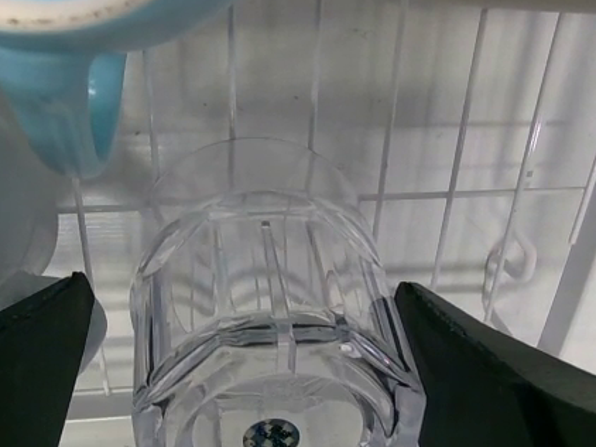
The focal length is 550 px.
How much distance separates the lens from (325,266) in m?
0.132

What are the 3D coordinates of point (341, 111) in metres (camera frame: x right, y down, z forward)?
(0.017, -0.046, 0.228)

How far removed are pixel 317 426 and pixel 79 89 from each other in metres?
0.085

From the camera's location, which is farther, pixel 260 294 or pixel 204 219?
pixel 204 219

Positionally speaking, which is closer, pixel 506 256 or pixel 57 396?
pixel 57 396

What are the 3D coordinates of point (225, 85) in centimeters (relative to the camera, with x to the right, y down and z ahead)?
(-2.9, -5.4, 21.6)

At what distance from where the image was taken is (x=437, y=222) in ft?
0.851

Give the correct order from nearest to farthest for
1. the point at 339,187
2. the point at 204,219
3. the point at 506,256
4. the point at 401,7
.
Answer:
1. the point at 204,219
2. the point at 401,7
3. the point at 339,187
4. the point at 506,256

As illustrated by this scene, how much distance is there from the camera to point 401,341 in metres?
0.126

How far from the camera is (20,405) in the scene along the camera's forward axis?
0.342 feet

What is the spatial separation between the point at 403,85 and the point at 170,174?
0.102 metres

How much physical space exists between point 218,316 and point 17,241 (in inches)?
2.85

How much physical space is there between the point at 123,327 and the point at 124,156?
0.287ft

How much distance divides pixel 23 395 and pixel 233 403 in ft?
0.139

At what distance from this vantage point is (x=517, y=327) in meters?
0.296

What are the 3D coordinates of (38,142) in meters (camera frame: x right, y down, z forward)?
(-0.050, -0.016, 0.103)

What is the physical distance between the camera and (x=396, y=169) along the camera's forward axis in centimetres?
24.3

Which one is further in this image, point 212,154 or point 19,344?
point 212,154

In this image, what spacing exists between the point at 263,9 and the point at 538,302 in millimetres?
200

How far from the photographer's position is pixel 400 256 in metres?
0.265

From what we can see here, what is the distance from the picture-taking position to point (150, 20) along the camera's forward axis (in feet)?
0.226

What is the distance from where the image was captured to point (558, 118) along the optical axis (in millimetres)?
243

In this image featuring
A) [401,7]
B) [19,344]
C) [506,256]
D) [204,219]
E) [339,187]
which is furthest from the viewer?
[506,256]
